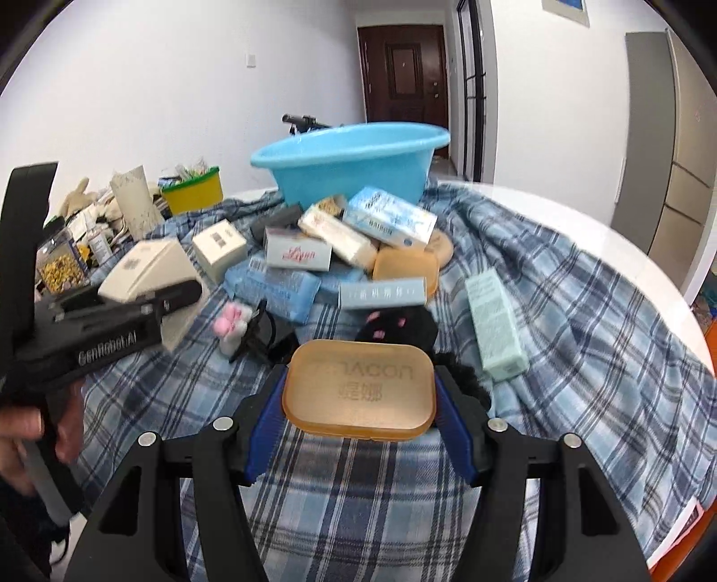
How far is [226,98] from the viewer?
0.89 m

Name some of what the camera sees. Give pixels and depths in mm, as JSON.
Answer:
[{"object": "plaid cloth", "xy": [583, 314], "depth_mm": 206}, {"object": "amber rounded plastic case", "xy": [359, 388], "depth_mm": 103}]

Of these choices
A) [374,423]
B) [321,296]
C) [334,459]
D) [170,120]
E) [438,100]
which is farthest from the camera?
[438,100]

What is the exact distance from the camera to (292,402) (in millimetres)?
100

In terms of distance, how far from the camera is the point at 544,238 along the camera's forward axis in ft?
0.98

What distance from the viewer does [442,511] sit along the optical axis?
0.369 ft

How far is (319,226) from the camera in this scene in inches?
9.83

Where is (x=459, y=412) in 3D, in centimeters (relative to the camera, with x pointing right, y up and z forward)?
(3.3, -3.7, 8.0)

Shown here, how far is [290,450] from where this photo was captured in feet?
0.50

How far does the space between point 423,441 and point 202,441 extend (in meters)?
0.13

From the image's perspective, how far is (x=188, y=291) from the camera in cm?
15.5

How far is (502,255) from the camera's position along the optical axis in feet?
0.84

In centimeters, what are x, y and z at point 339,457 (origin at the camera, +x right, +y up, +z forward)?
(-1.1, -9.6, 14.9)

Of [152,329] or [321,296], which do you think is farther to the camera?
[321,296]

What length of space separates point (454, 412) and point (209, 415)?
0.574ft

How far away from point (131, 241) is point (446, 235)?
629mm

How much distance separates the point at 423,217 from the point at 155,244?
251 mm
